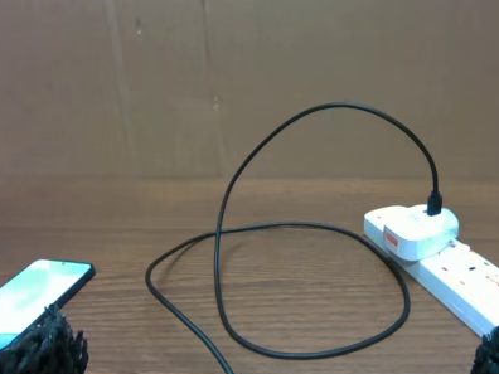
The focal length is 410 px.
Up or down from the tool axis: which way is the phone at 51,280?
It's down in the gripper's frame.
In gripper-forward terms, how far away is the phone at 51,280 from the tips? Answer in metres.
It's 0.261 metres.
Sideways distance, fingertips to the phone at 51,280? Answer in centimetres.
It's 24.1 centimetres to the left.
